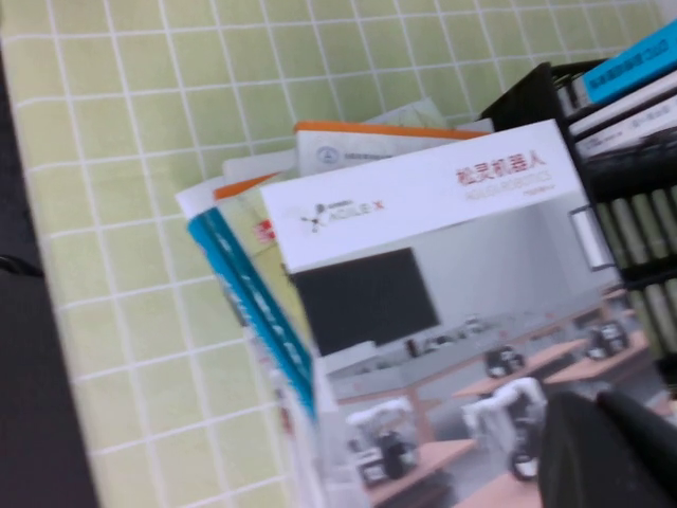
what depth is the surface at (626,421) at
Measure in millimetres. Approximately 100 mm.
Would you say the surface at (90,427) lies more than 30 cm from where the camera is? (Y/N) Y.
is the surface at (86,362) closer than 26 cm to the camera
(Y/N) N.
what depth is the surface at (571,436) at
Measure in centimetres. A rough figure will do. Approximately 10 cm.
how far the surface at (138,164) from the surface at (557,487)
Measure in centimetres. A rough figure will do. Approximately 41 cm.
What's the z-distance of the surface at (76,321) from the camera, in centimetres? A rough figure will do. Approximately 43 cm.
